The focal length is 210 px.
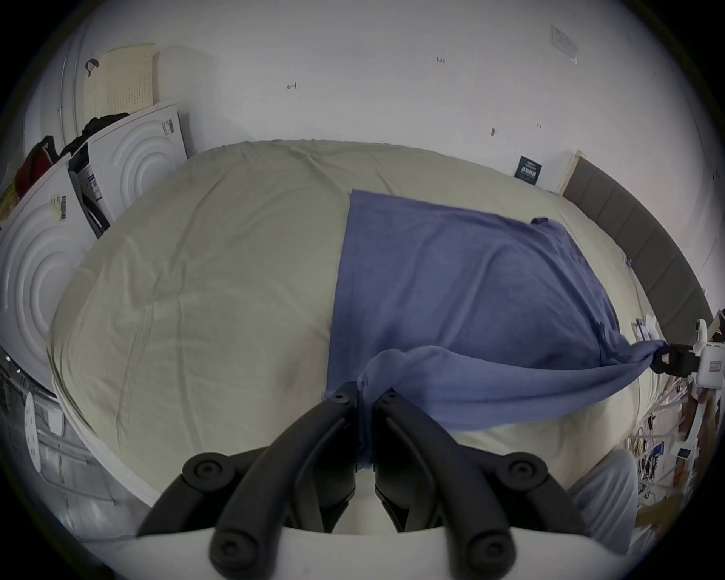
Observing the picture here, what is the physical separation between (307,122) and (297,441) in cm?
113.1

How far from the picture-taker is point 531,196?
0.619m

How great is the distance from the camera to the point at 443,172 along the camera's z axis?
58.4 cm

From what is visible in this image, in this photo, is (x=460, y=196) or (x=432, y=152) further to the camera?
(x=432, y=152)

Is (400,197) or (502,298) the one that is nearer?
(502,298)

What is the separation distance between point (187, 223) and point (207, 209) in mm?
53

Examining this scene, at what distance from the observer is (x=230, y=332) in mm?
207

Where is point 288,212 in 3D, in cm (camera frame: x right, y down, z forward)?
(-13.1, -13.7, 34.7)

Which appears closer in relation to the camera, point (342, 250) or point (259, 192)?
point (342, 250)

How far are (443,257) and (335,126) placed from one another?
0.900 metres

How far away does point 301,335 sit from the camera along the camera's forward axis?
215 mm

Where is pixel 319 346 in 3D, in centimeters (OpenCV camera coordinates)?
(-4.4, 5.6, 20.9)

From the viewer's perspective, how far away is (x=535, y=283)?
296 millimetres

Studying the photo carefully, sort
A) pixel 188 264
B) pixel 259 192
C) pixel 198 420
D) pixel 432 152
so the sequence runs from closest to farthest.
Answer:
pixel 198 420 → pixel 188 264 → pixel 259 192 → pixel 432 152

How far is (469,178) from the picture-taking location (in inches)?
23.41

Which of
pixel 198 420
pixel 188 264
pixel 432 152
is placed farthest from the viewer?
pixel 432 152

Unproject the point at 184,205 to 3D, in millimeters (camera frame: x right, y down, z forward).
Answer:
(-417, -199, 363)

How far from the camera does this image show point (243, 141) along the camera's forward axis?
0.821m

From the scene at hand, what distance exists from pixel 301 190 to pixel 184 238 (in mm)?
252

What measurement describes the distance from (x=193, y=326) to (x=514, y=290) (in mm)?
449

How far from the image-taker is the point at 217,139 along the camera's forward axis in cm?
78.6

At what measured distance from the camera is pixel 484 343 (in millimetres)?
224

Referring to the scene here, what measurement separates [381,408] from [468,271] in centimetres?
27.1
